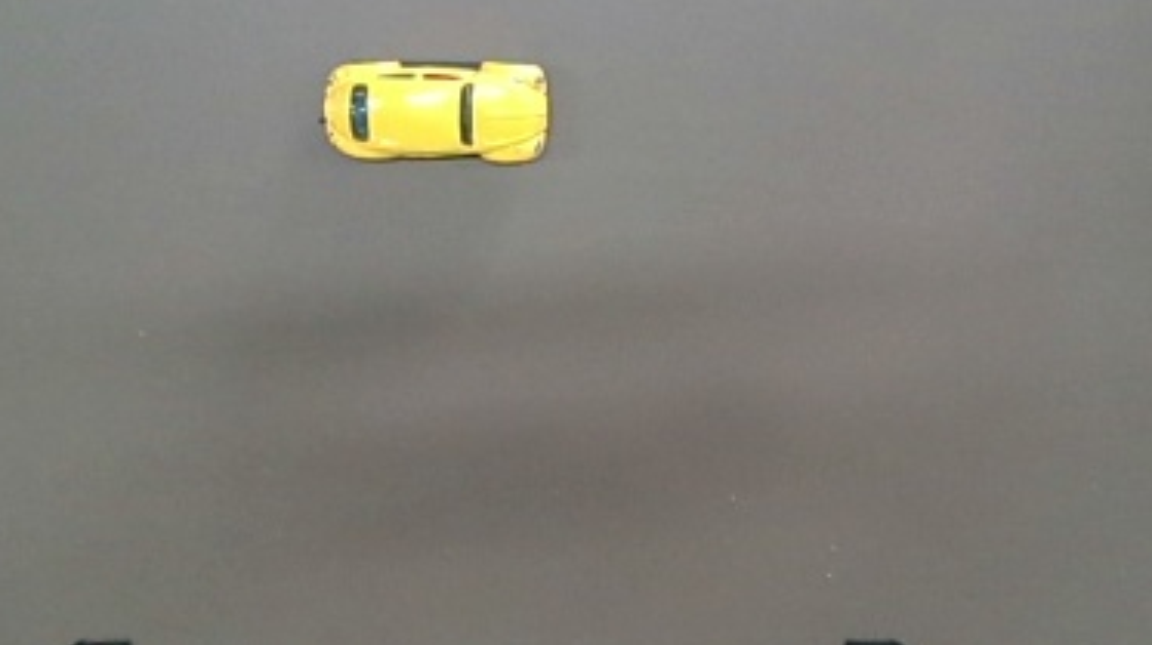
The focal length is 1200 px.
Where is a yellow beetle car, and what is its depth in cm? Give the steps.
Location: (390, 109)
Edge pixels: (322, 112), (545, 112)
Size in pixels = 545 - 322 = 223 px
Real size ≈ 10.3 cm
Distance = focal length · real size / size in pixels = 1200 · 10.3 / 223 = 55.4 cm
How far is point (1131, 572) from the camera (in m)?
0.64
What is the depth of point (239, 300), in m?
0.60
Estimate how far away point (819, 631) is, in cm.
63.9
